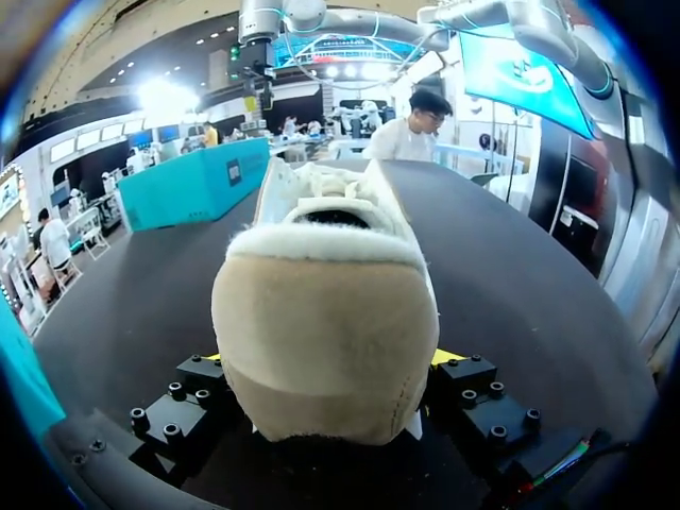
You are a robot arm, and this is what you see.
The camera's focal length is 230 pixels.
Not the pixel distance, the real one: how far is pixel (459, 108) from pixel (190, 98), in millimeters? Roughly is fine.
7122mm

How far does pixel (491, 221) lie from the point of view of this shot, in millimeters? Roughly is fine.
330mm

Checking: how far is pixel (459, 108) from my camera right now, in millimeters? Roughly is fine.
3357mm

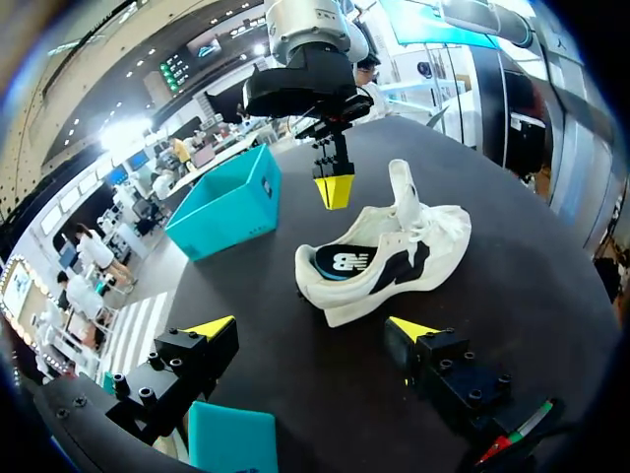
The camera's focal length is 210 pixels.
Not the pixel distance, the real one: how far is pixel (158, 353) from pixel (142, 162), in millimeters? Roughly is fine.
6885mm

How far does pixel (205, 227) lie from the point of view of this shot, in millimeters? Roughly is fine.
484mm

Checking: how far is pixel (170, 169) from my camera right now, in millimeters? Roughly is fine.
4365mm

